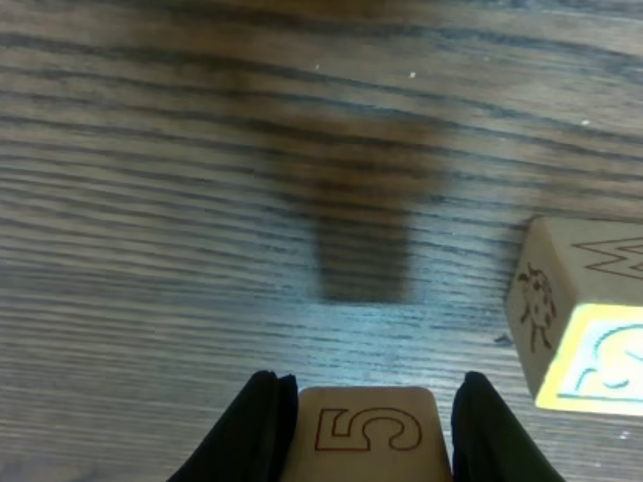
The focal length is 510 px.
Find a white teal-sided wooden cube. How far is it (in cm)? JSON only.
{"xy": [620, 324], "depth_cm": 9.4}
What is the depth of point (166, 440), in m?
0.169
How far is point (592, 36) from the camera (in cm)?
9.6
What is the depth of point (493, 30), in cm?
9.6
